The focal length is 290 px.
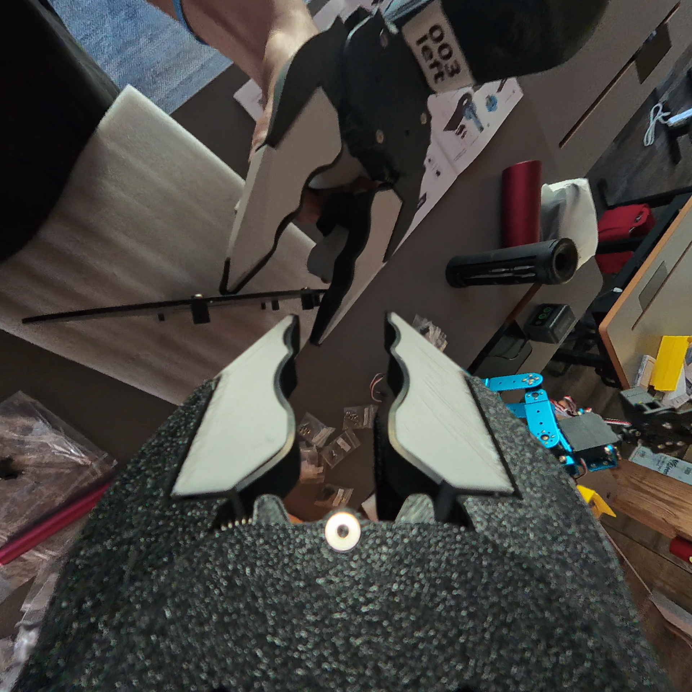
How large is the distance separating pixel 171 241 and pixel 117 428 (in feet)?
0.77

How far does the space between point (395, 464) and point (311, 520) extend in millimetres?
488

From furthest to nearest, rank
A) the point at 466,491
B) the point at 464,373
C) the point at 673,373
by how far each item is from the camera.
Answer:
the point at 673,373 → the point at 464,373 → the point at 466,491

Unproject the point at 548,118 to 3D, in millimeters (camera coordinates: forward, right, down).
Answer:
(964, 672, -757)

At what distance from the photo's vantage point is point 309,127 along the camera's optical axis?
13.2 centimetres

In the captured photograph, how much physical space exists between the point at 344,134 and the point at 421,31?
58mm

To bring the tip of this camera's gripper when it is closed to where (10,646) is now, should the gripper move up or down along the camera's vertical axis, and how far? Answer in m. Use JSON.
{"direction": "down", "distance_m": 0.367}

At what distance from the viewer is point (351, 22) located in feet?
0.46

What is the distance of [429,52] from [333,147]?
0.07 metres

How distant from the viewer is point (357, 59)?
0.448 feet

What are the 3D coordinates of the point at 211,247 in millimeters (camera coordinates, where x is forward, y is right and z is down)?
(360, -167, -123)

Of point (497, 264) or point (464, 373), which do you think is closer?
point (464, 373)

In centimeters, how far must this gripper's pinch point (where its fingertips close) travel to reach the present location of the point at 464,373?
7.4

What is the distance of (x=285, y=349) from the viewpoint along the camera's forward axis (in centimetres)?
10.5

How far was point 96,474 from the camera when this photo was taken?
0.35 m

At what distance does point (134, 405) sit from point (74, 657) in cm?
38.5

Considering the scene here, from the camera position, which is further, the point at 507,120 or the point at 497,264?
the point at 507,120

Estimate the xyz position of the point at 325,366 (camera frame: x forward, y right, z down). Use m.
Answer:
(0.449, -0.031, 0.031)

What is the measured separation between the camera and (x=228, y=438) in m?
0.07

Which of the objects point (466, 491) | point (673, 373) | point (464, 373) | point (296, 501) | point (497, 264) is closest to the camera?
point (466, 491)

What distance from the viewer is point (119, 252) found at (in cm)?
32.5

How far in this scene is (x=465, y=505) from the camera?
6.0 cm

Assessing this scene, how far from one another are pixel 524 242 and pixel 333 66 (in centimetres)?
50.2

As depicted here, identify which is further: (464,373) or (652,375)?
(652,375)

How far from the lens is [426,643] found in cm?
4.0

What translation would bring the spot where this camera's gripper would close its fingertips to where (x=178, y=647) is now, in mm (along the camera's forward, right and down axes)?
(-113, -22, 56)

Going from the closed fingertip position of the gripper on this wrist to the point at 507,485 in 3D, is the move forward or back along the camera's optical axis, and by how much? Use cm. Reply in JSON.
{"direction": "back", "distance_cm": 9.0}
